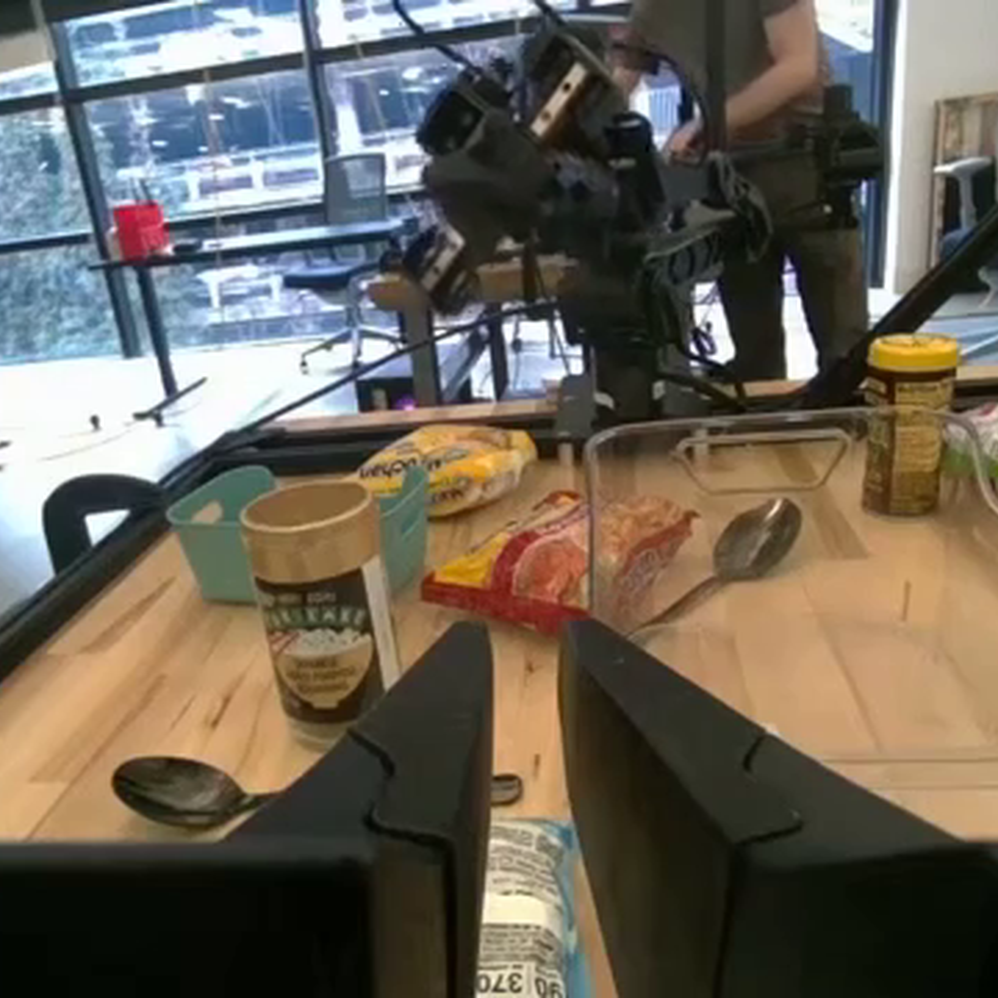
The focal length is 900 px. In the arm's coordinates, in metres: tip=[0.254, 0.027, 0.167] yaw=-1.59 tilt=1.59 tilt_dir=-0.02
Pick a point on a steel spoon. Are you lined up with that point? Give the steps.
Steel spoon: at (178, 791)
Where the gripper would land if lowered straight down: below the image
Offset right in the image ≈ -0.144 m
Offset up in the image ≈ 0.213 m
Image right, in the arm's axes = (cos(yaw), sin(yaw)) = (cos(-1.59), sin(-1.59)) = (-0.019, -1.000)
Image up, in the arm's axes = (-sin(yaw), cos(yaw)) = (1.000, -0.019)
Move = offset right · image right + offset up · image up = -0.144 · (-0.019, -1.000) + 0.213 · (1.000, -0.019) = (0.216, 0.140) m
New position = tip + move = (0.254, 0.027) + (0.216, 0.140) = (0.470, 0.167) m
Distance to move = √(0.216² + 0.140²) = 0.257 m
Lined up (within 0.02 m)? 0.257 ≥ 0.02, so no
